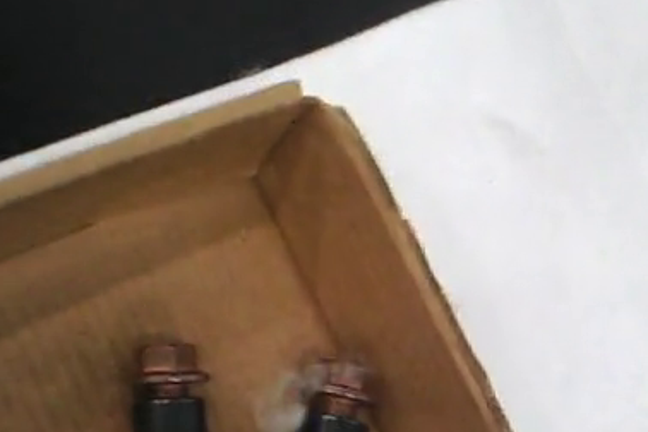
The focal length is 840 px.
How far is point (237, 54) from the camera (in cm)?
25.1
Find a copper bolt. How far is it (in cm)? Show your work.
Pixel: (168, 362)
Opposite edges: (141, 372), (199, 367)
Size in pixels = sqrt((199 - 141)^2 + (372 - 367)^2) = 58 px
Actual size ≈ 1.5 cm
Distance = focal length * actual size / size in pixels = 840 * 1.5 / 58 = 21.7 cm
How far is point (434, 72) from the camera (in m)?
0.27
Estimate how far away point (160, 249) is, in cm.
22.6
